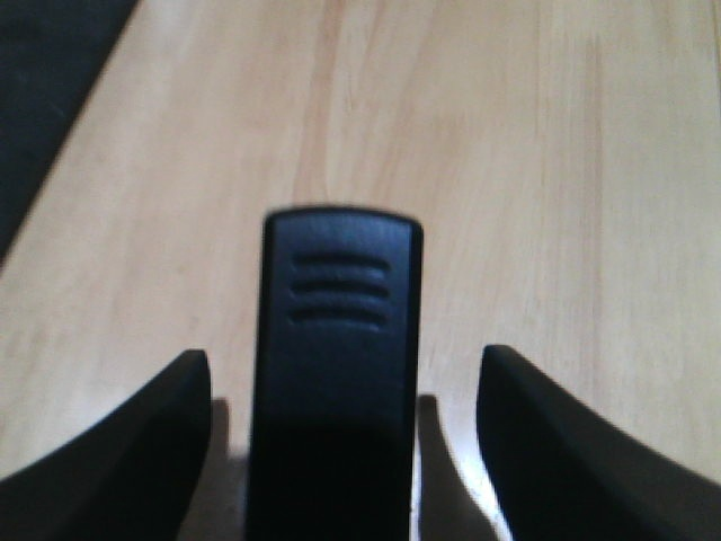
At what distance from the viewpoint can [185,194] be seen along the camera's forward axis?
21.7cm

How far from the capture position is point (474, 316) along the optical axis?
0.193m

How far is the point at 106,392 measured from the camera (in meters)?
0.189

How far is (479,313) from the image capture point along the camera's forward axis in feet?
0.634

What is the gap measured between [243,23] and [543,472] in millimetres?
222

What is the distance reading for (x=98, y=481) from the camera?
0.071 meters

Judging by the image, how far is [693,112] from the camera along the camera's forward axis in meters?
0.224

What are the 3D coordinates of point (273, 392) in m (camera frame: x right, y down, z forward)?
(-0.013, 0.026, 0.102)

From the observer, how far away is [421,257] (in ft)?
0.346

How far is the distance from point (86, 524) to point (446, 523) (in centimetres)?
13.1

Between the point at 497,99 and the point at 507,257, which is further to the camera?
the point at 497,99

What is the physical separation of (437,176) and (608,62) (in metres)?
0.093

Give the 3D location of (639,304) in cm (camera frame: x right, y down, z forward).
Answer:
(9.9, 1.9, 19.0)

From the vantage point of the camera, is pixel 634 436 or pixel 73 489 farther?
pixel 634 436

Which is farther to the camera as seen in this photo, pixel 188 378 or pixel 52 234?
pixel 52 234

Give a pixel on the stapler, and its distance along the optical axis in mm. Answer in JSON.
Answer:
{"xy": [336, 373], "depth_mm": 100}

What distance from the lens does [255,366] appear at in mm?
106

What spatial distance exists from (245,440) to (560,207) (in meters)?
0.139
